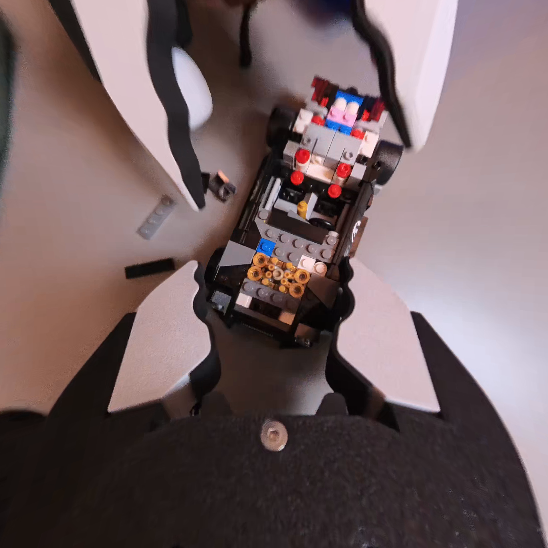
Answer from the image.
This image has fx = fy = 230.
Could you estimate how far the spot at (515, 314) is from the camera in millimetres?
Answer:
About 142 mm
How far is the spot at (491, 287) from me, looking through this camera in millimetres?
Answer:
About 144 mm
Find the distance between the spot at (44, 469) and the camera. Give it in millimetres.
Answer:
About 48 mm
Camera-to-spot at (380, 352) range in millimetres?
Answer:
About 72 mm
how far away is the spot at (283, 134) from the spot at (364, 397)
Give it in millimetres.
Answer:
About 136 mm
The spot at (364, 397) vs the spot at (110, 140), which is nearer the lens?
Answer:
The spot at (364, 397)
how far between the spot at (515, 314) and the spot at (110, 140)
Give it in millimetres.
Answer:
About 292 mm
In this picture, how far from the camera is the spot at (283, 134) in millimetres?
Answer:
About 133 mm
